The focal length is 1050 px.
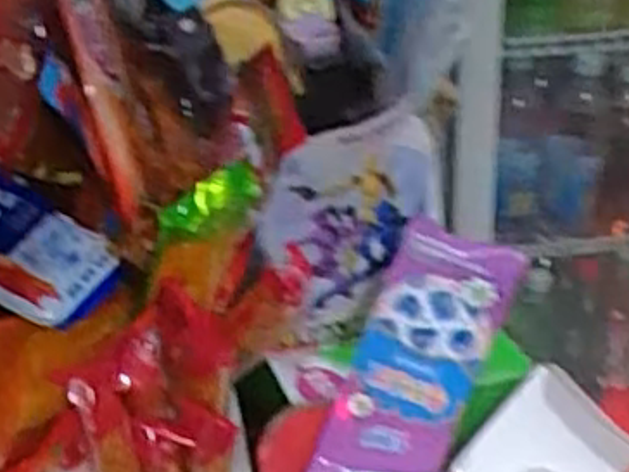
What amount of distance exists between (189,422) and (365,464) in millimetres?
166

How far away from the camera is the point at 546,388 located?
0.799 meters

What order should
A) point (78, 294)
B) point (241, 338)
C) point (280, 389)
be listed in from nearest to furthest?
1. point (78, 294)
2. point (241, 338)
3. point (280, 389)

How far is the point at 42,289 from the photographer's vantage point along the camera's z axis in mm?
649

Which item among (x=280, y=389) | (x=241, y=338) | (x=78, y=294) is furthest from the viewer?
(x=280, y=389)

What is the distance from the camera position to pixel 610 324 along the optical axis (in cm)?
125.1

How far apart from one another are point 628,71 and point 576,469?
1.581 ft

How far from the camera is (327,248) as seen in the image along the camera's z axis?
82.9 centimetres

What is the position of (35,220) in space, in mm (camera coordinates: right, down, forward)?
(-185, -10, 686)

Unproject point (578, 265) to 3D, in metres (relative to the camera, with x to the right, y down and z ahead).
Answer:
(0.302, 0.034, 1.216)

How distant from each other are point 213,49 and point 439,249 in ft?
0.745

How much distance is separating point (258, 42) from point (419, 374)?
10.76 inches

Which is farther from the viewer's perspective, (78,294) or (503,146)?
(503,146)

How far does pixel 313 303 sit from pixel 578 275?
0.471m

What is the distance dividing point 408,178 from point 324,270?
0.323 ft

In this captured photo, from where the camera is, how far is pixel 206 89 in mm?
747

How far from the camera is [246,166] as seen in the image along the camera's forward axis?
0.706m

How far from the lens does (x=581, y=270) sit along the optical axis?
1.217 meters

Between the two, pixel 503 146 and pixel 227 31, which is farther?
pixel 503 146

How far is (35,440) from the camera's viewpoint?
66.2 cm

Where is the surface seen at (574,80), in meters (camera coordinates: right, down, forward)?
(0.268, -0.160, 1.106)

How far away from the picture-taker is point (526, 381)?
80.1 cm

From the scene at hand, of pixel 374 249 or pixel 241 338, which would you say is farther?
pixel 374 249
